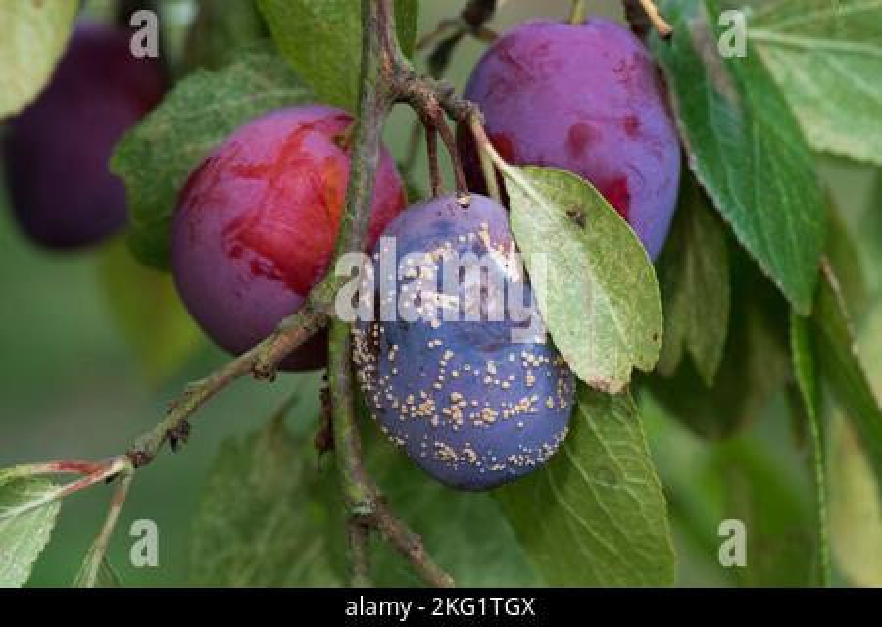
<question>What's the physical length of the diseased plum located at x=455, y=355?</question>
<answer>4.5 cm</answer>
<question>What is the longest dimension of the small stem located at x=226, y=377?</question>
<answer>3.8 cm</answer>
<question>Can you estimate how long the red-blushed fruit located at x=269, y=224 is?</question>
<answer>4.4 cm</answer>
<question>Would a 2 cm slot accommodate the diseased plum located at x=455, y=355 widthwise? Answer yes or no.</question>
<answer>no</answer>
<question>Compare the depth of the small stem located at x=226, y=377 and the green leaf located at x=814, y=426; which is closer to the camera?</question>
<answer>the small stem</answer>
